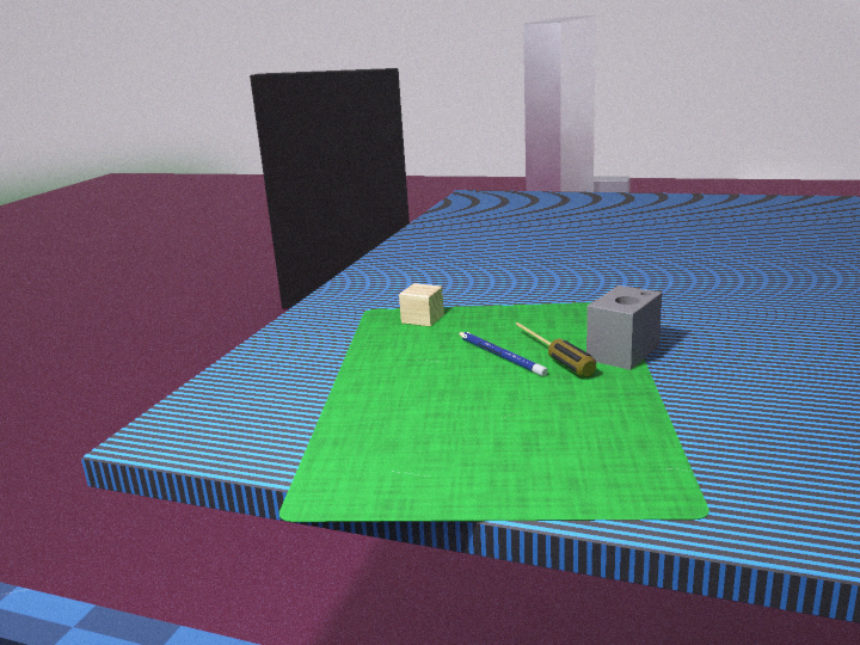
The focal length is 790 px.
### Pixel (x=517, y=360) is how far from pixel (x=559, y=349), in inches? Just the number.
1.6

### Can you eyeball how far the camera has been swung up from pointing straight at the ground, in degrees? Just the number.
68

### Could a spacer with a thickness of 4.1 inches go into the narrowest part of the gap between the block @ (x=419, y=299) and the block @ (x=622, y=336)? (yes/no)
Yes

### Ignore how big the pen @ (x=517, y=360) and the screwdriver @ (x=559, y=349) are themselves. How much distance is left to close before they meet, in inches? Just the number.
0.6

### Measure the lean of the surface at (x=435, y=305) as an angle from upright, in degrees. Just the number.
0

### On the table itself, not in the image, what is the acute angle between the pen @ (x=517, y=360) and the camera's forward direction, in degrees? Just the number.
34

